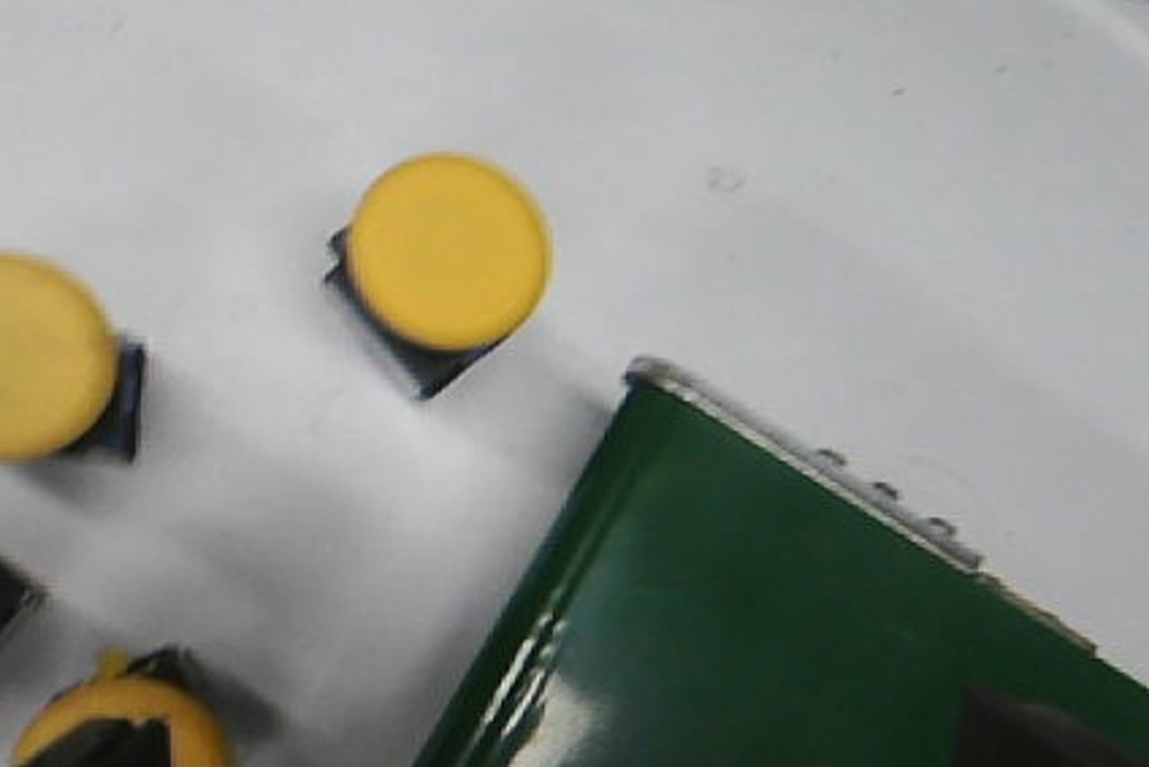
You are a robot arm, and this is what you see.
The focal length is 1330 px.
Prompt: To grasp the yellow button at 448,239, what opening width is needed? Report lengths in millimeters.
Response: roughly 37 millimeters

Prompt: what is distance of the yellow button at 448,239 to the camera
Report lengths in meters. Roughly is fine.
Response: roughly 0.25 meters

